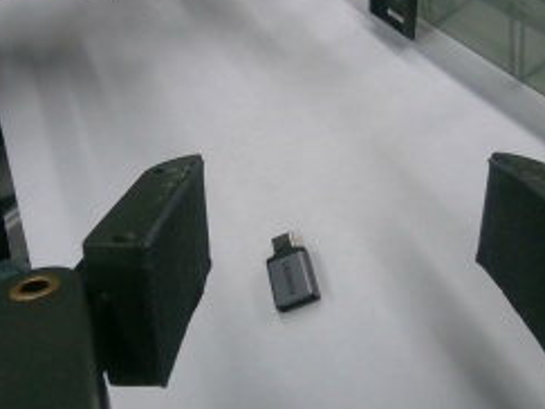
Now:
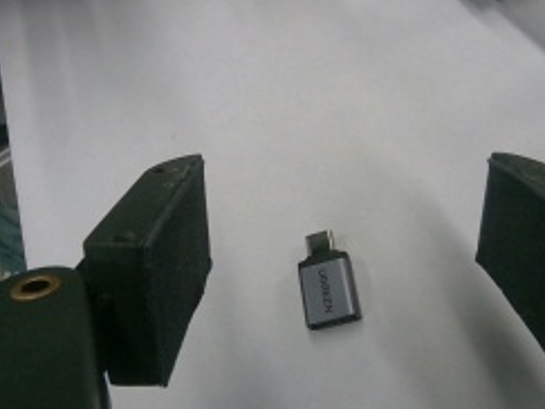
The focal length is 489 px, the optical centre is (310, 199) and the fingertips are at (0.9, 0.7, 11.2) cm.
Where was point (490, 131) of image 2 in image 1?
[412, 143]
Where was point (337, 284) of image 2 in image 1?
[298, 271]
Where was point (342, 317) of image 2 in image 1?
[303, 298]
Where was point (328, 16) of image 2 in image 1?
[281, 65]
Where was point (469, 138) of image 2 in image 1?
[397, 149]
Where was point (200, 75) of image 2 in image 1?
[183, 122]
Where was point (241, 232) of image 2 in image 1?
[219, 243]
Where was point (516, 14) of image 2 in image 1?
[428, 50]
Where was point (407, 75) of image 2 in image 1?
[346, 105]
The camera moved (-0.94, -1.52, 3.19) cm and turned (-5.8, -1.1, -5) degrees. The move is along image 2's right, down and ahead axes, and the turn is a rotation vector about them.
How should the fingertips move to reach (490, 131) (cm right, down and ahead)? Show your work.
Same point in image 1: (412, 143)
Lens distortion: small
Without the rotation = (412, 143) rotated by (5.8, 1.1, 5) degrees = (430, 102)
Shift in x = 430 − 490 = -60 px
Pixels from centre = 430 − 310 = 120 px
Depth = (focal length × move right − pixels from centre × move ahead) / shift = (489 × (-0.94) − 120 × 3.19) / (-60) = (-459.66 − 382.8) / (-60) = -842.46 / (-60) = 14.0 cm
Right of the camera = (x − centre x) × depth / focal length = (490 − 310) × 14.0 / 489 = 5.2 cm
Down from the camera = (y − centre y) × depth / focal length = (131 − 199) × 14.0 / 489 = -1.9 cm
From the fingertips = (right, down, depth) − fingertips = (5.2, -1.9, 14.0) − (0.9, 0.7, 11.2) = (4.3, -2.6, 2.8) cm
Is that point where the fingertips would close? no
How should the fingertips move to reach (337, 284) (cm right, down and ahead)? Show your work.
Same point in image 1: (298, 271)
Lens distortion: small
Without the rotation = (298, 271) rotated by (5.8, 1.1, 5) degrees = (303, 220)
Shift in y = 220 − 284 = -64 px
Pixels from centre = 220 − 199 = 21 px
Depth = (focal length × move down − pixels from centre × move ahead) / shift = (489 × (-1.52) − 21 × 3.19) / (-64) = (-743.28 − 66.99) / (-64) = -810.27 / (-64) = 12.7 cm
Right of the camera = (x − centre x) × depth / focal length = (337 − 310) × 12.7 / 489 = 0.7 cm
Down from the camera = (y − centre y) × depth / focal length = (284 − 199) × 12.7 / 489 = 2.2 cm
From the fingertips = (right, down, depth) − fingertips = (0.7, 2.2, 12.7) − (0.9, 0.7, 11.2) = (-0.2, 1.5, 1.5) cm
Is that point where the fingertips would close? no
